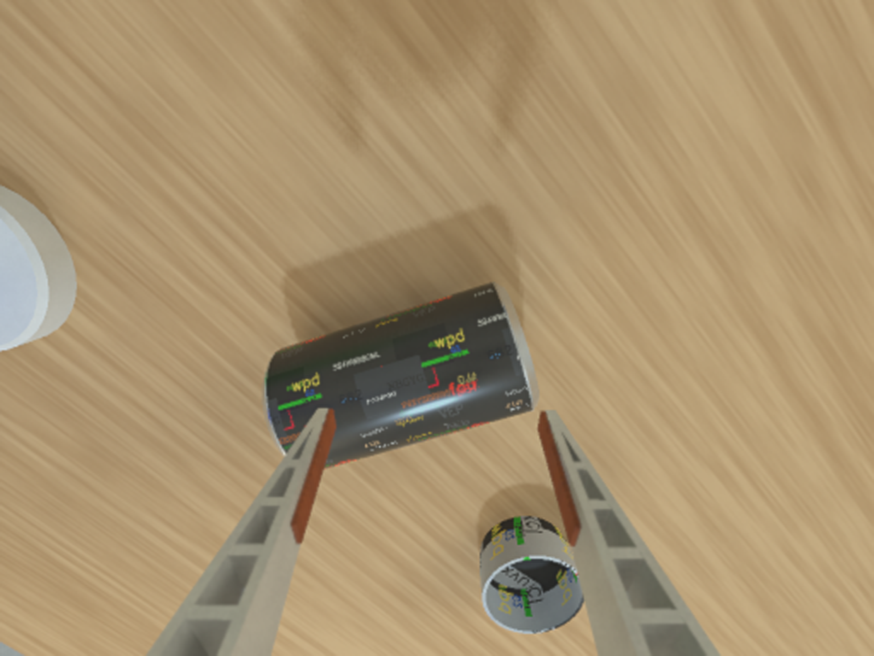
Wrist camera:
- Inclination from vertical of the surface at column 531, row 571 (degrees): 90°
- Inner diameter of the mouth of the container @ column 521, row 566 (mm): 60mm
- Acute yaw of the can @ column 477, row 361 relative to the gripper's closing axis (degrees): 18°
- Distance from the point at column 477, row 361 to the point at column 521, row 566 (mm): 191mm
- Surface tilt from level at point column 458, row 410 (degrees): 18°
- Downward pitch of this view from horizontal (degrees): 72°
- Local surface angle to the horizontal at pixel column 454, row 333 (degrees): 43°
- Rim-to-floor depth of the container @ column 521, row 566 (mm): 29mm
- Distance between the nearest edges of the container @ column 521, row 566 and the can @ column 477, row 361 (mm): 98mm
